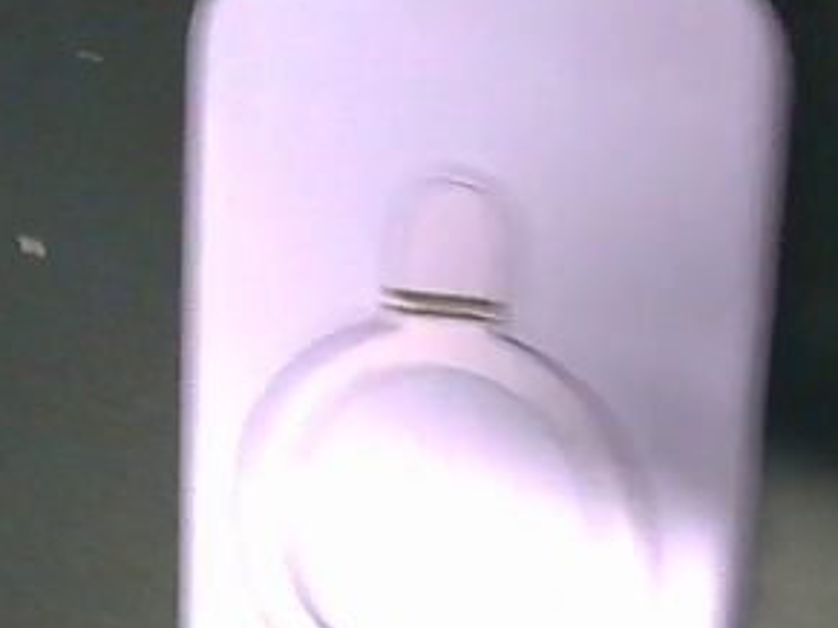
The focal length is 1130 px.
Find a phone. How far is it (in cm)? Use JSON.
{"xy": [488, 159], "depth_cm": 14.0}
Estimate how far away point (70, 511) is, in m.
0.176
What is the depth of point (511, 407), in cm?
14.4
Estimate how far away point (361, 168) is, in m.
0.145
